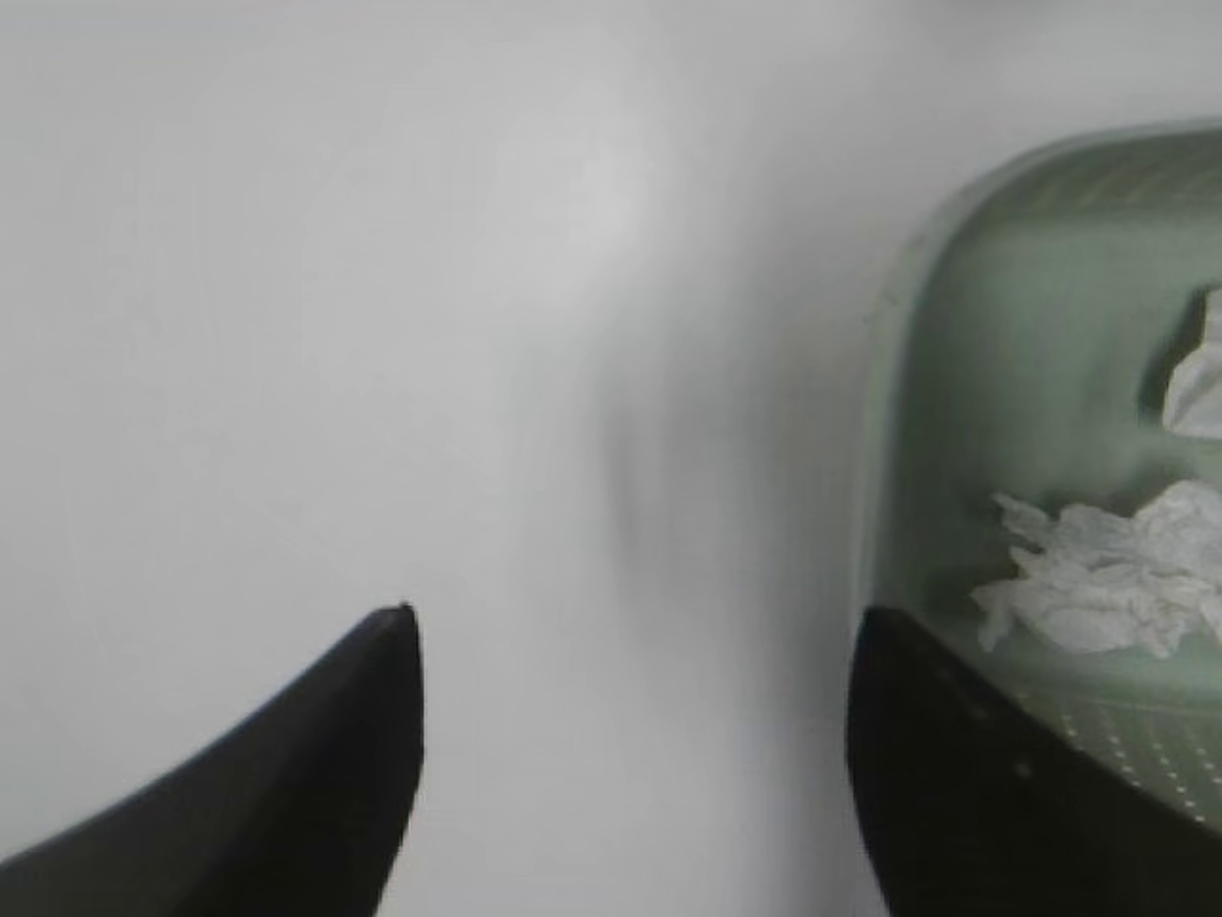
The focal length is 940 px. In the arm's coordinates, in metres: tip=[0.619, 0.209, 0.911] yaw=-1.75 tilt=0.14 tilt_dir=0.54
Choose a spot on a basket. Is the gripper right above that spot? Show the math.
Basket: pixel (993, 344)
Where the gripper would land: (669, 415)
Gap right in the image ~ 0.081 m
Gap up in the image ~ 0.021 m
Image right, in the arm's axes = (cos(yaw), sin(yaw)) = (cos(-1.75), sin(-1.75)) = (-0.178, -0.984)
Image up, in the arm's axes = (-sin(yaw), cos(yaw)) = (0.984, -0.178)
Move = gap right * image right + gap up * image up = 0.081 * (-0.178, -0.984) + 0.021 * (0.984, -0.178) = (0.006, -0.083) m
Goal = tip + move = (0.619, 0.209) + (0.006, -0.083) = (0.625, 0.126) m
Distance to move = sqrt(0.006**2 + (-0.083)**2) = 0.083 m
Lined up (within 0.02 m)? 0.083 >= 0.02, so no
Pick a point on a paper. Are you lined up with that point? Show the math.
Paper: pixel (1108, 575)
Where the gripper would land: (669, 415)
Gap right in the image ~ 0.115 m
Gap up in the image ~ -0.039 m
Image right, in the arm's axes = (cos(yaw), sin(yaw)) = (cos(-1.75), sin(-1.75)) = (-0.178, -0.984)
Image up, in the arm's axes = (-sin(yaw), cos(yaw)) = (0.984, -0.178)
Move = gap right * image right + gap up * image up = 0.115 * (-0.178, -0.984) + (-0.039) * (0.984, -0.178) = (-0.059, -0.106) m
Goal = tip + move = (0.619, 0.209) + (-0.059, -0.106) = (0.560, 0.103) m
Distance to move = sqrt((-0.059)**2 + (-0.106)**2) = 0.121 m
Lined up (within 0.02 m)? 0.121 >= 0.02, so no
